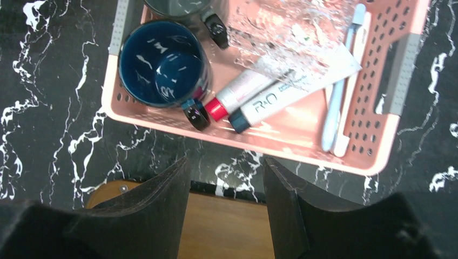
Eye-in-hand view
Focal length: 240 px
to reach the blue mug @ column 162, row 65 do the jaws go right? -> No.
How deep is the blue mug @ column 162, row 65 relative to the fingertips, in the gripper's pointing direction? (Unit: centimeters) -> 18.4 cm.
